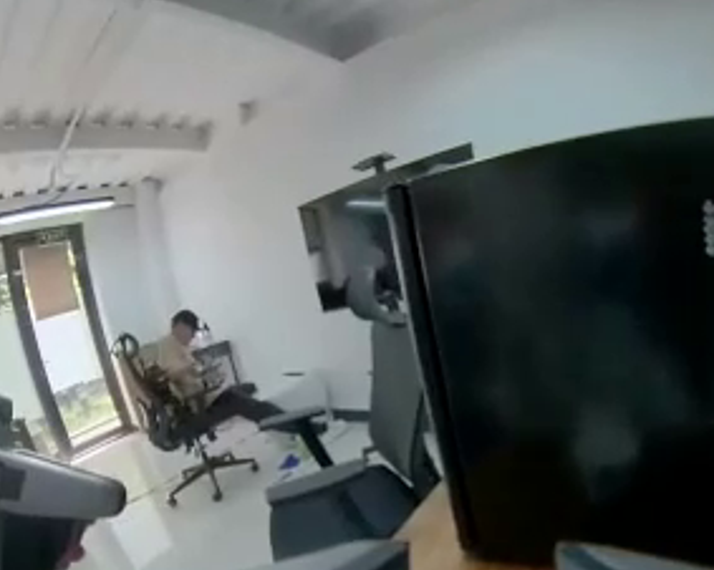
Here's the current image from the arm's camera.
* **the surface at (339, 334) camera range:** 3.0 meters
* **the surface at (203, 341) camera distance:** 4.2 meters
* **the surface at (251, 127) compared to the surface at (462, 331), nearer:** the surface at (462, 331)
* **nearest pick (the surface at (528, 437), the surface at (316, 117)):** the surface at (528, 437)
